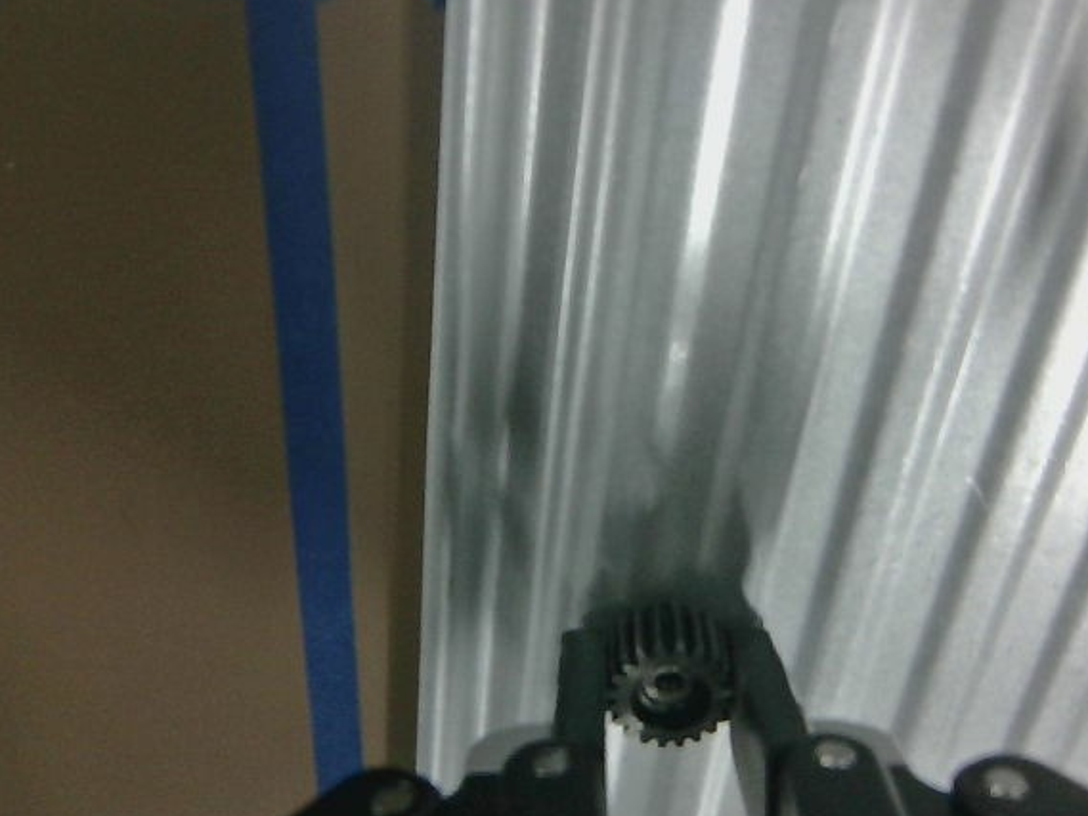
Operator: Tell me the distance between the camera and the gear. (in inches) Round it. Just the number.
Robot: 6
